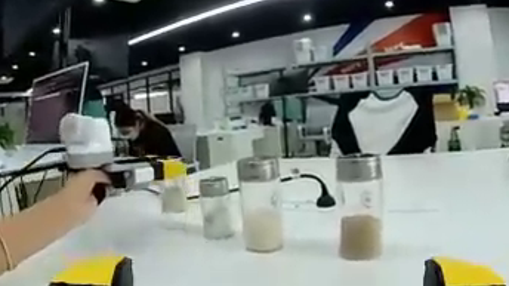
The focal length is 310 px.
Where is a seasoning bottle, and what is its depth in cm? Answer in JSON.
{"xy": [259, 174], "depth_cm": 38.3}
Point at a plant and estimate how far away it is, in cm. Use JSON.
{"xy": [469, 97], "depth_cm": 270.5}
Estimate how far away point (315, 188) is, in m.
0.71
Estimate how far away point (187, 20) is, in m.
4.62
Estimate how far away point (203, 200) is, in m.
0.45
